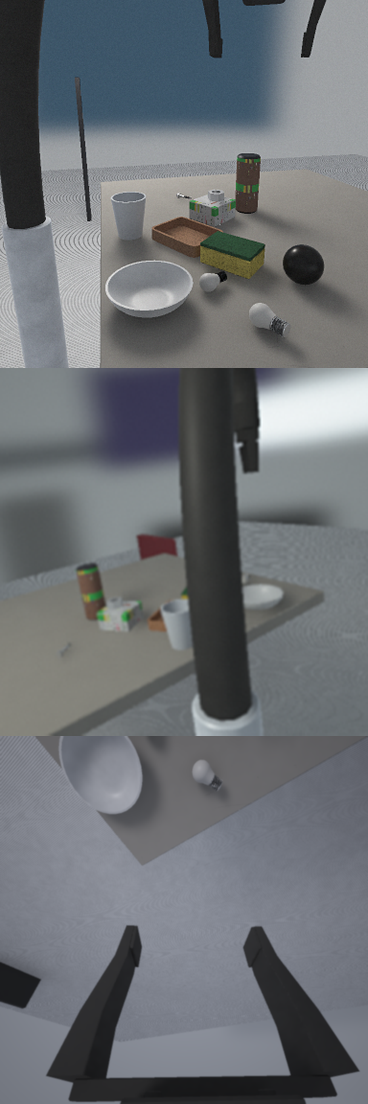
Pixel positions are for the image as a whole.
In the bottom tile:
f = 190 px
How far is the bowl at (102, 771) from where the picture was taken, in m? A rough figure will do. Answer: approx. 0.30 metres
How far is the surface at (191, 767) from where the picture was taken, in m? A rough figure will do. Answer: approx. 0.30 metres
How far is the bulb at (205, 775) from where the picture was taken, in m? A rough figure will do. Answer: approx. 0.28 metres
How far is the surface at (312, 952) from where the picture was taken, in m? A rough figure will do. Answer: approx. 2.09 metres
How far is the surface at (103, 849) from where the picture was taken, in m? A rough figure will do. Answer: approx. 1.28 metres
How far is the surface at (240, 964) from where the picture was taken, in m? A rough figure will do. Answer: approx. 2.30 metres
